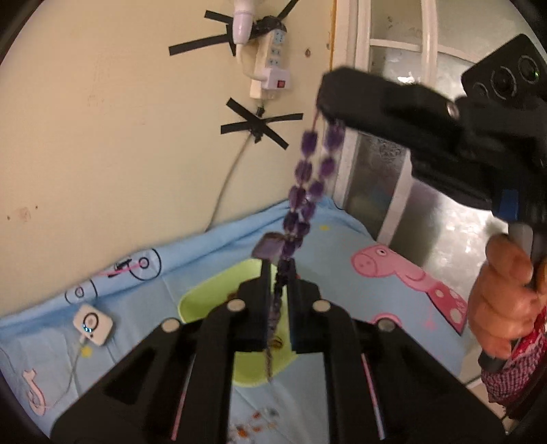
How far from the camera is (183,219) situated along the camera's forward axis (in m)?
0.397

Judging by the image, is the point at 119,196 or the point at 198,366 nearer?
the point at 198,366

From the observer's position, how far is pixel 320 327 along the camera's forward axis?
7.7cm

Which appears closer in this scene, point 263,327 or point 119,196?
point 263,327

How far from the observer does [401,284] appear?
37.3 centimetres

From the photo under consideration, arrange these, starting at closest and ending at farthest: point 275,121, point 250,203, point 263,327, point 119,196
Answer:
point 263,327 → point 119,196 → point 275,121 → point 250,203

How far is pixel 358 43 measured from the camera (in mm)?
410

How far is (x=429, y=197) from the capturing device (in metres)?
0.436

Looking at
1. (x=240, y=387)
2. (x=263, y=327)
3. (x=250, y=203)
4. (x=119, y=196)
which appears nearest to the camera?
(x=263, y=327)

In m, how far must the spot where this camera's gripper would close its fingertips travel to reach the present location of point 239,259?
0.309

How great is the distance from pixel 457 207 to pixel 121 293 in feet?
2.509

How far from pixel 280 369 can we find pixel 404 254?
50.5cm

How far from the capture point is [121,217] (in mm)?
300

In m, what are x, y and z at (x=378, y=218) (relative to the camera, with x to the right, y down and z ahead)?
(0.323, 0.004, 0.609)

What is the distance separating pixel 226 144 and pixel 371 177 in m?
0.429

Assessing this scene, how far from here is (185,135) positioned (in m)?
0.325

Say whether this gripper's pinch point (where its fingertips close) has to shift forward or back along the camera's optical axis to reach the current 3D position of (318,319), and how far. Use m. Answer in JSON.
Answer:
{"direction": "back", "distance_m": 0.051}

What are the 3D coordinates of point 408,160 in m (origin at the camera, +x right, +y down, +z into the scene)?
(0.326, -0.141, 0.434)

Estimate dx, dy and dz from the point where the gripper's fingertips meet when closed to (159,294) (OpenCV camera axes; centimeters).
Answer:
(-21.0, 10.5, 19.1)

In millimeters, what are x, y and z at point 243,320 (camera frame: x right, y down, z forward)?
(-14, 43, 80)

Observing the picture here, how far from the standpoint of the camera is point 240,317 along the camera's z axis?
8.0cm

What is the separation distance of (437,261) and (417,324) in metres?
0.264

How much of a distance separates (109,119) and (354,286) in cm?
51.3

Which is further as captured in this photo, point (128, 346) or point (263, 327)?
point (128, 346)

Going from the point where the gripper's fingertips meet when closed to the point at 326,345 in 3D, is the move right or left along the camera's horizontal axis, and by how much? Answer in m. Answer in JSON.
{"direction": "right", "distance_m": 0.019}

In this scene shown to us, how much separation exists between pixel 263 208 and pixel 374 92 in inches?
19.54

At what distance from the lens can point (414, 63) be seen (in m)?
0.341
